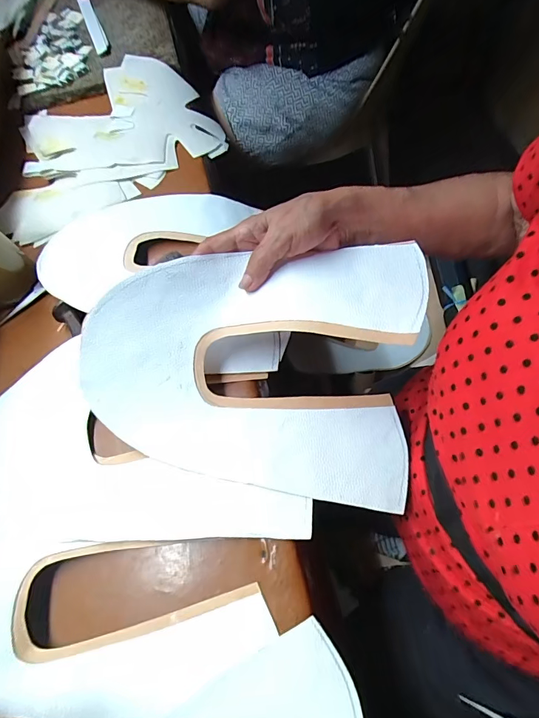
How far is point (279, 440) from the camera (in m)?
0.299
